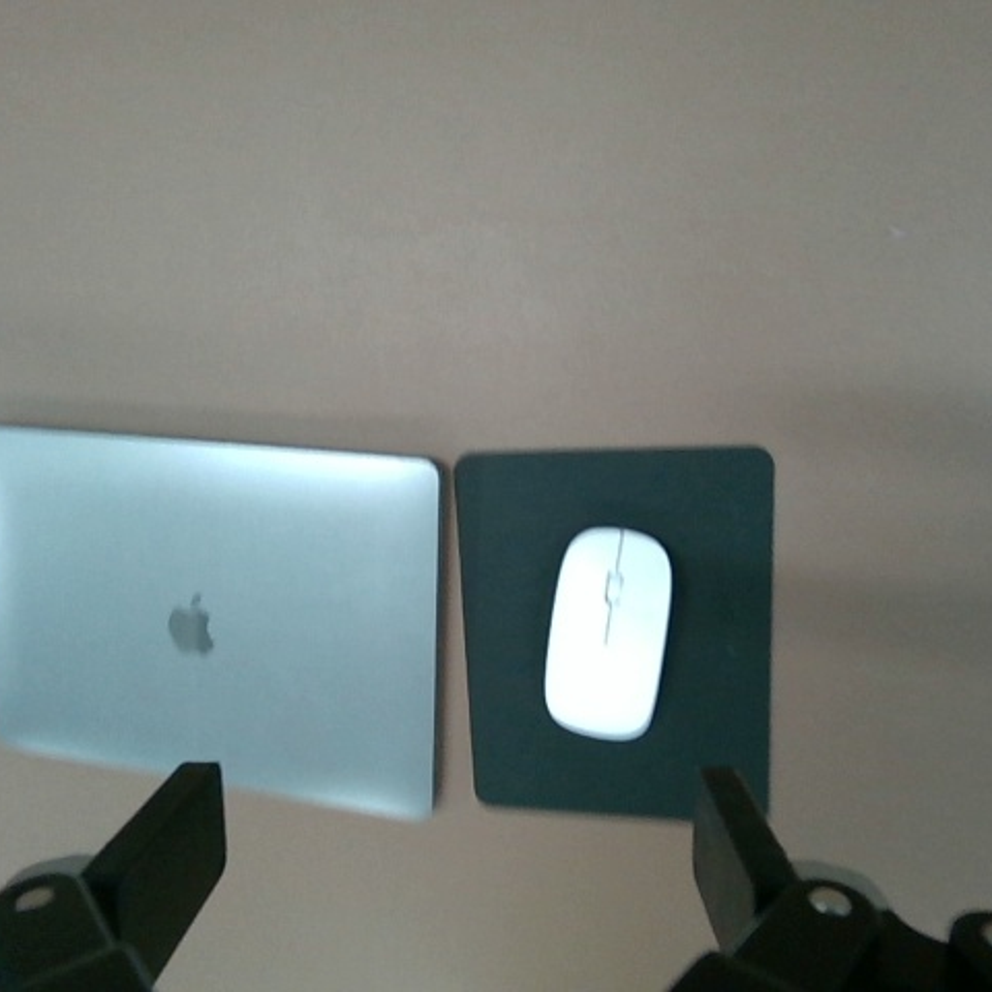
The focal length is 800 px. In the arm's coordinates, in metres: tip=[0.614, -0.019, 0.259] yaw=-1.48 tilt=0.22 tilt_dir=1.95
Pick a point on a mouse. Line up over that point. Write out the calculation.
Mouse: at (614, 577)
Where the gripper would land: (594, 552)
Offset right in the picture: about 0.011 m
Offset up in the picture: about -0.012 m
Picture right, in the arm's axes = (cos(yaw), sin(yaw)) = (cos(-1.48), sin(-1.48)) = (0.091, -0.996)
Picture up, in the arm's axes = (-sin(yaw), cos(yaw)) = (0.996, 0.091)
Move = offset right * picture right + offset up * picture up = 0.011 * (0.091, -0.996) + (-0.012) * (0.996, 0.091) = (-0.011, -0.012) m
Target = tip + move = (0.614, -0.019) + (-0.011, -0.012) = (0.603, -0.031) m
Length of the move = sqrt((-0.011)^2 + (-0.012)^2) = 0.016 m
Lined up before moving (within 0.02 m)? 0.016 < 0.02, so yes
